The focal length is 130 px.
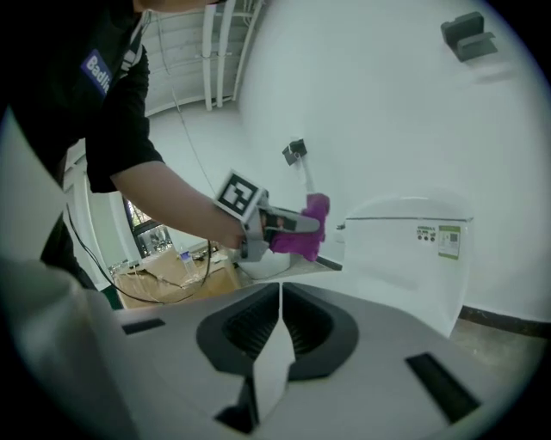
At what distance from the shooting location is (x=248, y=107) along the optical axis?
4.531 feet

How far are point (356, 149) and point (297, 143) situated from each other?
0.436 metres

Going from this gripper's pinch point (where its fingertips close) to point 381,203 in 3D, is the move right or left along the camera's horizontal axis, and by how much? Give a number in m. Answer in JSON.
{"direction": "right", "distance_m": 0.301}

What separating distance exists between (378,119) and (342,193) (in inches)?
17.59

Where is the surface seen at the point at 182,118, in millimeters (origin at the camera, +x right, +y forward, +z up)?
(-1508, 1432, 1579)

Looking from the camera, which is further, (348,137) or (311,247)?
(348,137)

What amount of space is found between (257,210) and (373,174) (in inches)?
24.22

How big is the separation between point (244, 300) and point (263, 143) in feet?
5.375

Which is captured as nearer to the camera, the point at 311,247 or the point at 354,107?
the point at 311,247

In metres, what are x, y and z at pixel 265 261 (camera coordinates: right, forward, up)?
(-0.133, 1.246, -0.421)

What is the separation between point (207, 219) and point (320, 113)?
0.852 metres

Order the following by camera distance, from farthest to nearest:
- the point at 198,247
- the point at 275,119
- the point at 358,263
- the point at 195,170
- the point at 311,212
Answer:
the point at 195,170 → the point at 198,247 → the point at 275,119 → the point at 358,263 → the point at 311,212

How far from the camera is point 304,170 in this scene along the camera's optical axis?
937mm

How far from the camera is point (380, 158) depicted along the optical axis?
1.516ft

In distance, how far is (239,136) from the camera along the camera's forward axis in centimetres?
173.9

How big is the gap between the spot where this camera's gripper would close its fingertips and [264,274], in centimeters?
125.1

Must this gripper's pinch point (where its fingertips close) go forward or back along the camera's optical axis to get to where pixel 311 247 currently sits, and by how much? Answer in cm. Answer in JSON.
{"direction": "forward", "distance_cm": 15.9}

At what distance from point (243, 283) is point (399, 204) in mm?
1406

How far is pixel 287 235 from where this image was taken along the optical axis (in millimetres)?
259

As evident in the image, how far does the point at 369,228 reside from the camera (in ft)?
1.159

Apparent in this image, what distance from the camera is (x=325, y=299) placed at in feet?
0.237

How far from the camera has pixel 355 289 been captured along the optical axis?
30.7 centimetres

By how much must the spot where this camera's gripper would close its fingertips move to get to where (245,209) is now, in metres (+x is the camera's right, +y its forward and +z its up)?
(-0.044, 0.090, 0.069)

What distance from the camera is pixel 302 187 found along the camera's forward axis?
1070 mm

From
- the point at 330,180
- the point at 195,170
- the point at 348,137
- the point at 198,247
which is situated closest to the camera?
the point at 348,137

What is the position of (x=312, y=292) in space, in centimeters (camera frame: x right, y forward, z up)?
(2.4, 8.4, -5.2)

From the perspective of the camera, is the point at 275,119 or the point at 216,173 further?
the point at 216,173
